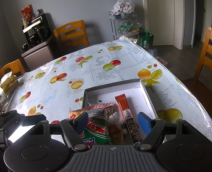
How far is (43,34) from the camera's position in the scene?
115.7cm

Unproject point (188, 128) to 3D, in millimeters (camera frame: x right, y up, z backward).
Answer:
(68, -36, -67)

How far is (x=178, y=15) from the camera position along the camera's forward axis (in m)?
1.524

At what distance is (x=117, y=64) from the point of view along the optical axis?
0.502 metres

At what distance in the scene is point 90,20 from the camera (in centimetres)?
132.7

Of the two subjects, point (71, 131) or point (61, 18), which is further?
point (61, 18)

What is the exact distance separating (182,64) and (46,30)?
7.002ft

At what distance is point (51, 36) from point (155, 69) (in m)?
1.347

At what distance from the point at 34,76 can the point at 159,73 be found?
0.724 metres

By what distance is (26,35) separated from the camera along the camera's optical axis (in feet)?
3.700

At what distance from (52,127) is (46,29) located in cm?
150.1

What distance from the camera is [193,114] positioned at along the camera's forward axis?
0.750ft

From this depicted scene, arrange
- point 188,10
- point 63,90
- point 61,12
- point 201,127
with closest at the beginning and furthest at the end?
point 201,127 → point 63,90 → point 61,12 → point 188,10

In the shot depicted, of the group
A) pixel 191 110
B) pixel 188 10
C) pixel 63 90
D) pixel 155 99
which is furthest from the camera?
pixel 188 10

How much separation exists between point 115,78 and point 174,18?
7.518 feet

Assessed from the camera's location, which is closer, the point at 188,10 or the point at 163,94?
the point at 163,94

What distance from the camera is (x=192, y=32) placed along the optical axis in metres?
1.668

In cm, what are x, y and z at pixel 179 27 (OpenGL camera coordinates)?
(148.6, 121.1, -167.7)

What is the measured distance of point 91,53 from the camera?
0.658 m

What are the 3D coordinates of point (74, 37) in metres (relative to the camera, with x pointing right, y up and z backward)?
(-0.432, 0.645, -1.354)

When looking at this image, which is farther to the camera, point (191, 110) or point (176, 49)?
point (176, 49)

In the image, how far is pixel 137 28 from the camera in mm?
1342
